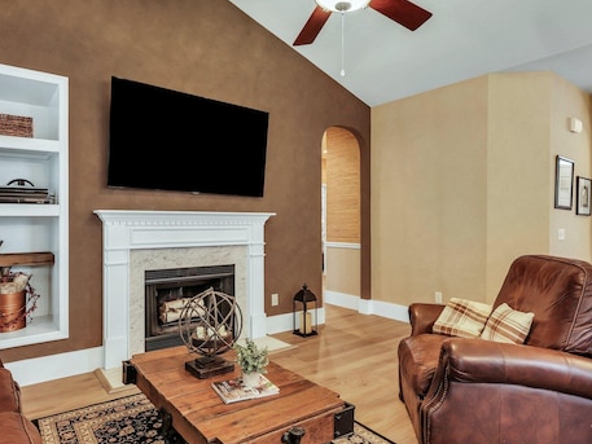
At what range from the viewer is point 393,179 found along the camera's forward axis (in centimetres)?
508

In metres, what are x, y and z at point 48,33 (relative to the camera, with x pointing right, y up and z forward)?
(-1.84, 1.40, 2.99)

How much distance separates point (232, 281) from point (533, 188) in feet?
9.94

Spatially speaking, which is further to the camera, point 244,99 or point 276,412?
point 244,99

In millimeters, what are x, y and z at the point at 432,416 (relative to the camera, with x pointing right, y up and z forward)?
(633, -909, 1967)

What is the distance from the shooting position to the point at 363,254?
5.33 meters

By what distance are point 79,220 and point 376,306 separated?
3.55m

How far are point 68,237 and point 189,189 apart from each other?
1.08 m

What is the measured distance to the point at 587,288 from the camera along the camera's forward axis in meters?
2.10

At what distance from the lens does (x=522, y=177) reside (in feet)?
13.6

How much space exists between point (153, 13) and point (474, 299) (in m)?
4.07

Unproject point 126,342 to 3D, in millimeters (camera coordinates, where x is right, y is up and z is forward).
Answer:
(-1365, -967, 3271)

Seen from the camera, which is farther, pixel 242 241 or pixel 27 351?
pixel 242 241

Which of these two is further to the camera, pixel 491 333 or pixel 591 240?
pixel 591 240

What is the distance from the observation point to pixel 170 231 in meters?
3.50

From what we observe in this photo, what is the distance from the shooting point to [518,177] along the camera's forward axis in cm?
414

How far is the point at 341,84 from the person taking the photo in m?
4.92

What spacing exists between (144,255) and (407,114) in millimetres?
3364

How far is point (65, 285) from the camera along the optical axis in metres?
3.03

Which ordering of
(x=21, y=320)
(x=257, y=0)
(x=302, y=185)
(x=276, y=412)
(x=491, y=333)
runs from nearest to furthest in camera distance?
(x=276, y=412) → (x=491, y=333) → (x=21, y=320) → (x=257, y=0) → (x=302, y=185)

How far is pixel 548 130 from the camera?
408 cm

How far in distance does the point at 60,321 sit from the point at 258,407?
2.11 metres

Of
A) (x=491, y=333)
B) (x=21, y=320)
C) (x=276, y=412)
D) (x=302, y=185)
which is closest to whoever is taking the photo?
(x=276, y=412)
